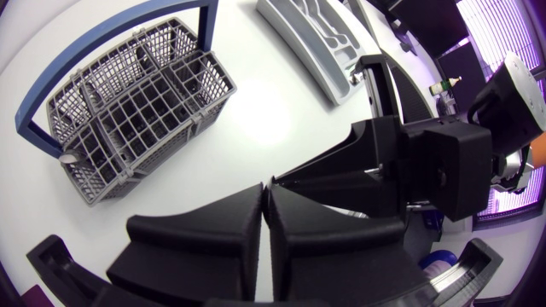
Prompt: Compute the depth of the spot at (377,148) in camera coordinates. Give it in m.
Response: Around 0.107 metres.

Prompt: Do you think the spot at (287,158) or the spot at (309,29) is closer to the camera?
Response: The spot at (287,158).

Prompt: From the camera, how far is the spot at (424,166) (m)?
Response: Around 0.093 metres.

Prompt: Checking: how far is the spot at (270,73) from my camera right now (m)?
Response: Around 0.396 metres.

